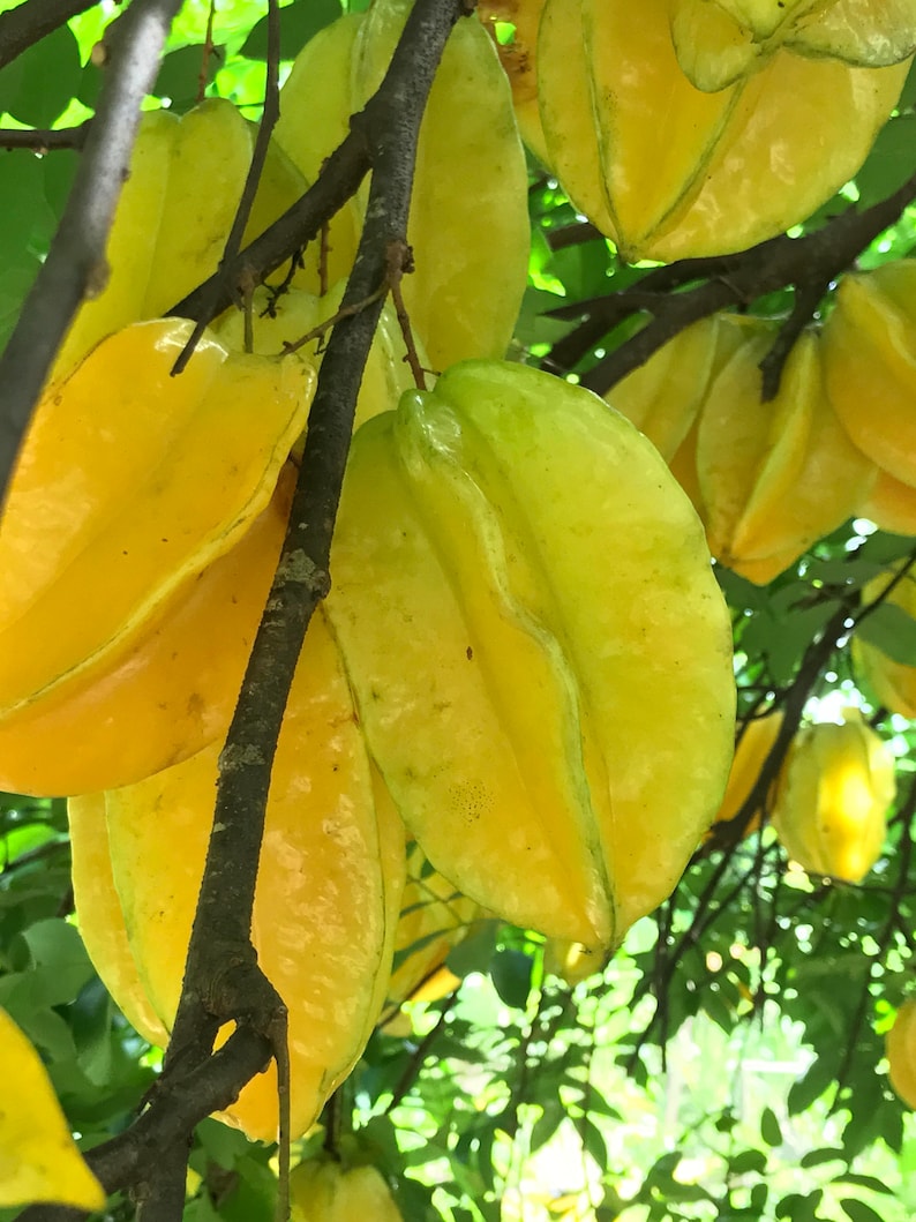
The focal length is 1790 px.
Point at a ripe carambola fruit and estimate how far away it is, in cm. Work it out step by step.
Pixel: (533, 644)
Opposite edges: (459, 366), (610, 943)
Apparent size = √((610 − 459)² + (943 − 366)²) = 596 px
True size ≈ 11.0 cm
Distance = focal length × true size / apparent size = 1790 × 11.0 / 596 = 33.0 cm
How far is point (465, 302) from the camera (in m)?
0.41
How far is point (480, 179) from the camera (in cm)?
41.0
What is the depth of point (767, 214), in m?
0.39
